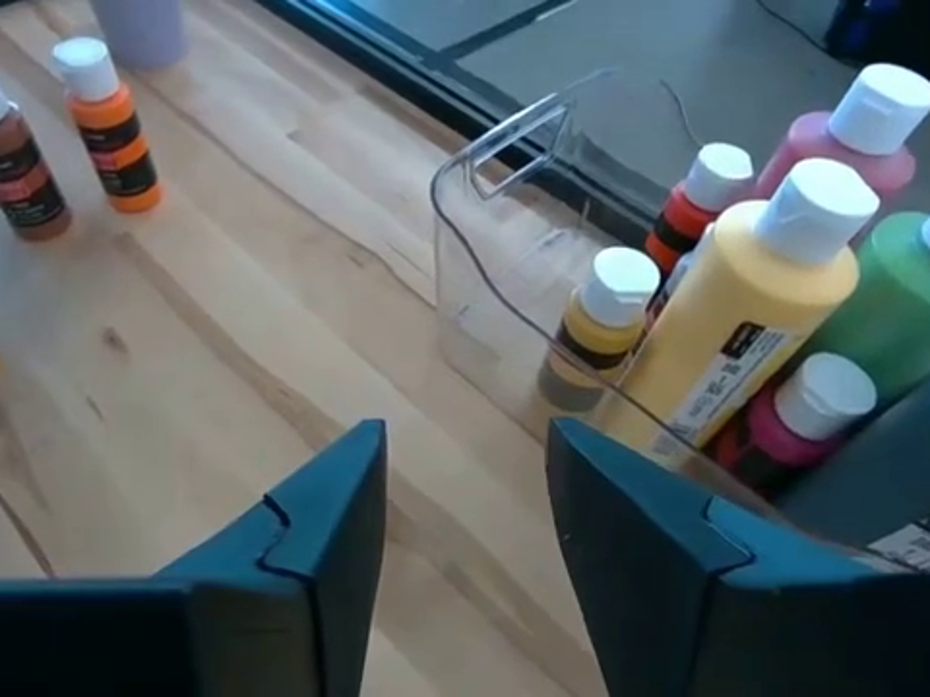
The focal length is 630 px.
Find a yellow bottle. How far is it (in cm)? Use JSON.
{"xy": [770, 279], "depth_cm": 20.6}
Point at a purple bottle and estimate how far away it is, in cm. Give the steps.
Pixel: (138, 49)
Endpoints: (105, 34), (185, 34)
Apparent size = 185 - 105 = 80 px
Actual size ≈ 5.7 cm
Depth = focal length × actual size / apparent size = 630 × 5.7 / 80 = 44.9 cm
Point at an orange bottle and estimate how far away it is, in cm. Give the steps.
Pixel: (99, 95)
Endpoints: (80, 133), (137, 114)
Apparent size = √((137 - 80)² + (133 - 114)²) = 60 px
Actual size ≈ 3.3 cm
Depth = focal length × actual size / apparent size = 630 × 3.3 / 60 = 34.6 cm
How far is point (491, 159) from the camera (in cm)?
44.9
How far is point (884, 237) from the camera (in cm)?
22.3
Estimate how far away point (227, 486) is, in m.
0.296
